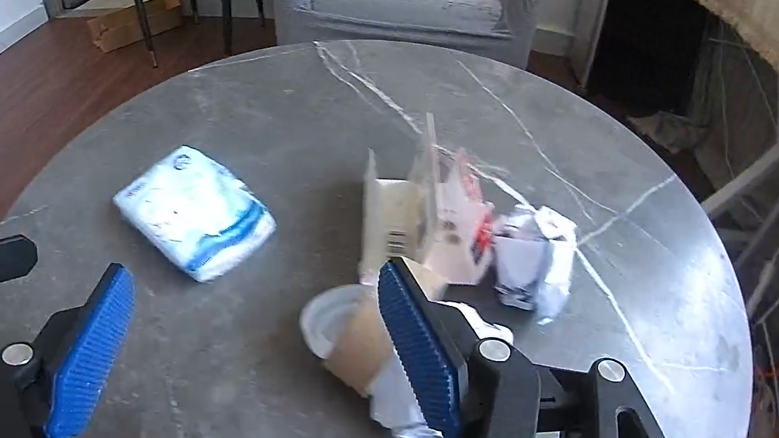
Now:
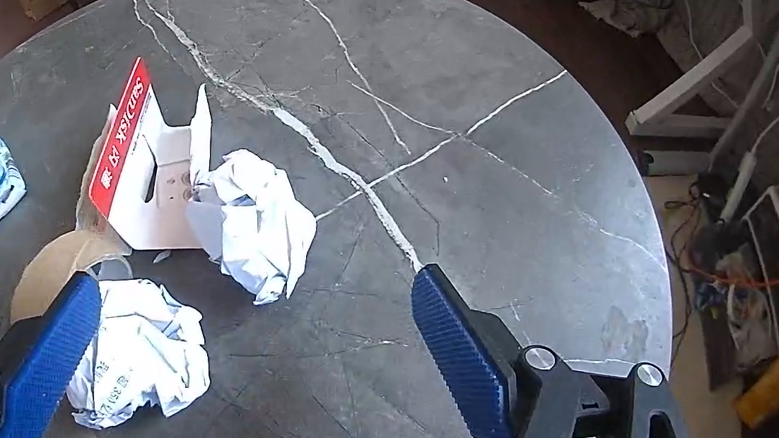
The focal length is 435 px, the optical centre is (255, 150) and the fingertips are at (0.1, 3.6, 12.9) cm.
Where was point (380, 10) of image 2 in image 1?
[546, 109]
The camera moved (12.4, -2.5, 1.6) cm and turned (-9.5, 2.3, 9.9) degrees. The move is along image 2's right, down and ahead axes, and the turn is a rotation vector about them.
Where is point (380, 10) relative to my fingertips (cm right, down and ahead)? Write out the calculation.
In image 1: (546, 109)
Lens distortion: too large to triangulate
Estimated depth ~ 26.7 cm
Right of the camera ~ 8.2 cm
Down from the camera ~ -9.2 cm
From the fingertips = (right, down, depth) - fingertips = (8.2, -9.2, 26.7) - (0.1, 3.6, 12.9) = (8.1, -12.8, 13.8) cm
Is that point where the fingertips would close? no
